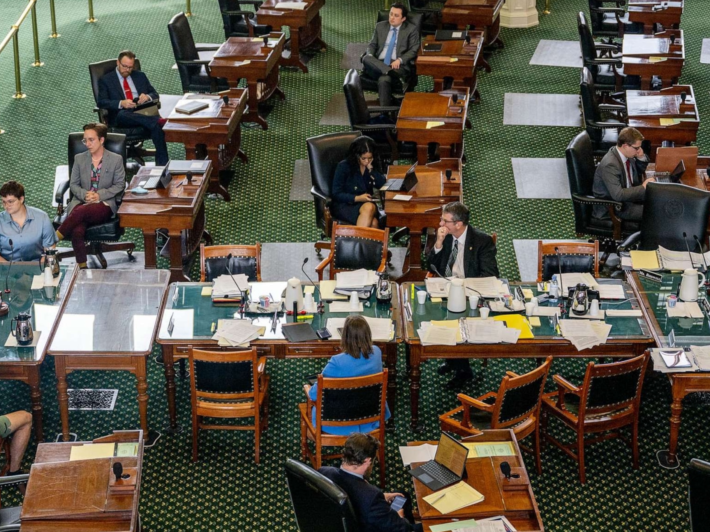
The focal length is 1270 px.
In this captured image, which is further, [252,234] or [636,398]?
[252,234]

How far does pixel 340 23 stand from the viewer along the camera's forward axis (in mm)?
15638

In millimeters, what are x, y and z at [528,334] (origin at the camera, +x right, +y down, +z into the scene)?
(1021, 403, 7519)

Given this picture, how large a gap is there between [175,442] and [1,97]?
6.63 metres

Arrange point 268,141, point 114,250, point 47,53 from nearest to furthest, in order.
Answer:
point 114,250
point 268,141
point 47,53

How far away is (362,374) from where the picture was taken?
7016 millimetres

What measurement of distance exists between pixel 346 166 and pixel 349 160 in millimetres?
66

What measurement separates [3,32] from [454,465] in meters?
11.2

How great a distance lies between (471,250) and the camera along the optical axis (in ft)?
27.3

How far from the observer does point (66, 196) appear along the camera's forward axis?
10271 mm

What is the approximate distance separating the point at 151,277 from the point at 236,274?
548 mm

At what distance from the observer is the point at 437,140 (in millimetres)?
10617

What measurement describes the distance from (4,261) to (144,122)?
2.68 metres

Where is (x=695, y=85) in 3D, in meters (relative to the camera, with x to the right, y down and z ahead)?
(3.58, -1.90, 13.49)

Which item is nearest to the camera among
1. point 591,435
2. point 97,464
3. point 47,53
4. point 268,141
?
point 97,464

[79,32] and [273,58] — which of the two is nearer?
[273,58]

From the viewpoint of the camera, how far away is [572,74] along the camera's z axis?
1396cm

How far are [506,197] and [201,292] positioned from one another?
3.82 m

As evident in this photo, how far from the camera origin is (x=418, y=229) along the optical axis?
364 inches

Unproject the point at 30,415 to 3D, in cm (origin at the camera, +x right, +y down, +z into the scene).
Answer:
(-189, 87, 735)

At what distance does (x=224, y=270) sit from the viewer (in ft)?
27.6

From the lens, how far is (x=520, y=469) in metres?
6.28

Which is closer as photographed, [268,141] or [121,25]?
[268,141]
